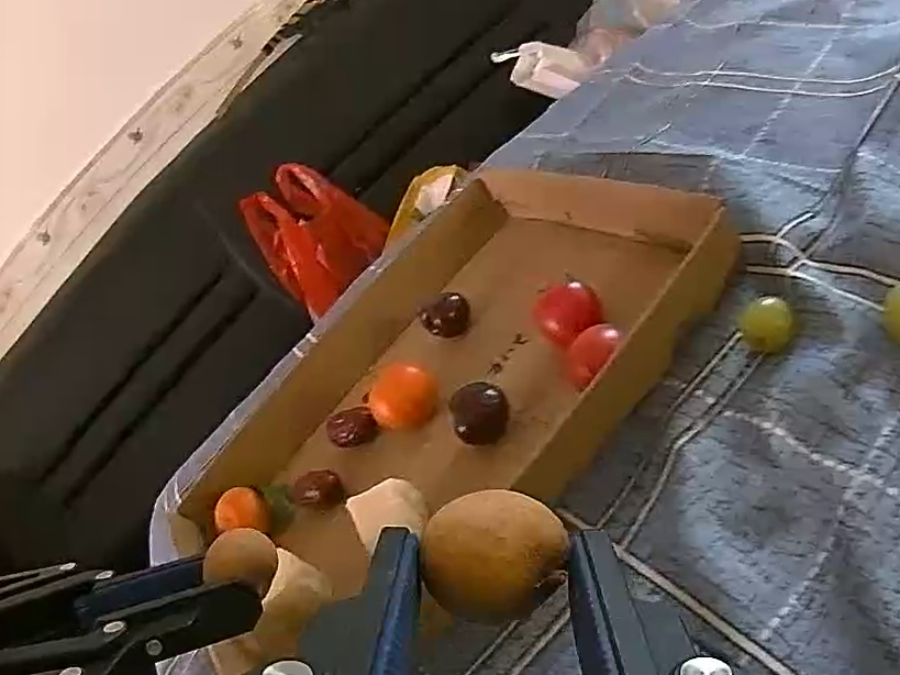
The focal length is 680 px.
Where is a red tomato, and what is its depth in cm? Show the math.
Pixel: (596, 344)
Endpoints: (569, 377), (611, 325)
Size in the image = √((611 - 569)² + (377 - 325)²) = 67 px
Real size ≈ 2.8 cm
Distance = focal length · real size / size in the image = 680 · 2.8 / 67 = 28.4 cm
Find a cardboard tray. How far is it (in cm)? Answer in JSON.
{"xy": [645, 240], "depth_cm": 34.7}
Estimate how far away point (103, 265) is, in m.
1.158
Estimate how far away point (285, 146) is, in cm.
119.9
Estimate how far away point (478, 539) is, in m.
0.116
